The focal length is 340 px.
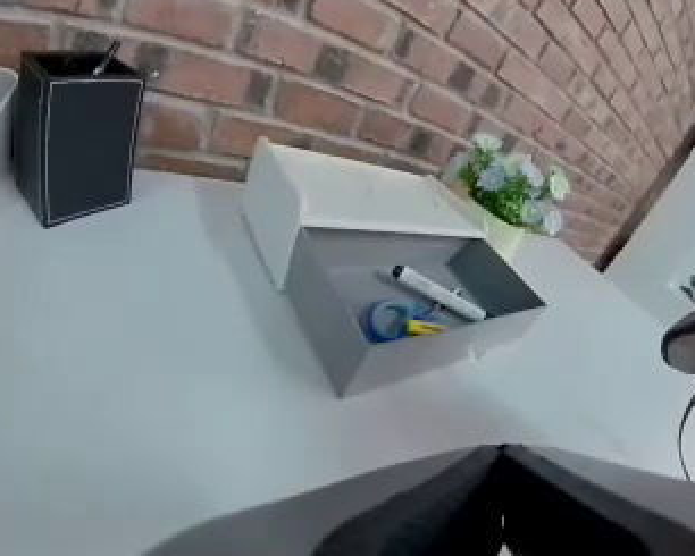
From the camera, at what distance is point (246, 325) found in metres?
0.272

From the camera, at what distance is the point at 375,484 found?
3.22 inches

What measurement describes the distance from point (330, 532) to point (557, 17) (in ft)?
2.275

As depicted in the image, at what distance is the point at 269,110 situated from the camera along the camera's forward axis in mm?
413

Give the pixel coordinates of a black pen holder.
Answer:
(71, 137)

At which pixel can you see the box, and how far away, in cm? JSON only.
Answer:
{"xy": [323, 302], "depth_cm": 24.9}

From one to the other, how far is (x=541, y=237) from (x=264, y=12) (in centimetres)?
75.1

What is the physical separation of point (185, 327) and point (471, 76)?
49.9 cm

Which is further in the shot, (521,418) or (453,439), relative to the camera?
(521,418)

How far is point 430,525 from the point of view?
0.067 m

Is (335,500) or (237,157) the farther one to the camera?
(237,157)

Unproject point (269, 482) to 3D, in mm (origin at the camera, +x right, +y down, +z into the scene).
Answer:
(-49, 110, 184)

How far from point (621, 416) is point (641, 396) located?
8.6 cm

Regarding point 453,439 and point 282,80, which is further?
point 282,80

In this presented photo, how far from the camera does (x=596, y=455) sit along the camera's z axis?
235 millimetres

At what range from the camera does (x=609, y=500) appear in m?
0.051

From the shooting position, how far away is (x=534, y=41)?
0.442 m

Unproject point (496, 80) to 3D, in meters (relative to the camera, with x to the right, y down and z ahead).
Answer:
(0.220, -0.332, 0.478)

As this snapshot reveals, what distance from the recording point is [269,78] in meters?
0.388
